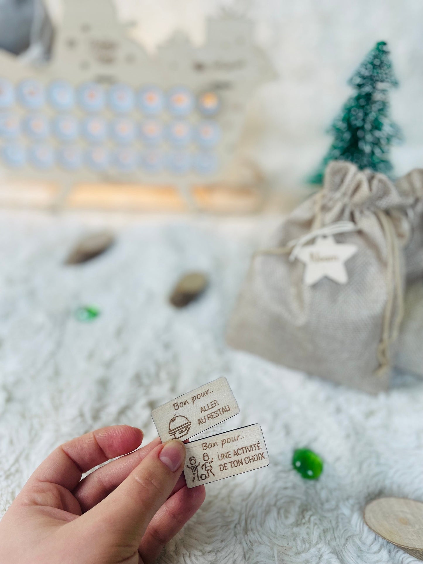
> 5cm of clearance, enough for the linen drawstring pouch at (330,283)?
No.
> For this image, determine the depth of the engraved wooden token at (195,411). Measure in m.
Estimated at 0.328m.
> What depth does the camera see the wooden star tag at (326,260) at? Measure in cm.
Estimated at 42.6cm.
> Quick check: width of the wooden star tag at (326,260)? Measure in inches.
That'd be about 1.5in.
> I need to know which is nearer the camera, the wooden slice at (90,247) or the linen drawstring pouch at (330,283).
The linen drawstring pouch is closer to the camera.
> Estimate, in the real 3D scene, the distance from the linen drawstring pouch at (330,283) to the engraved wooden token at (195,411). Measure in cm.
15.1cm or so.
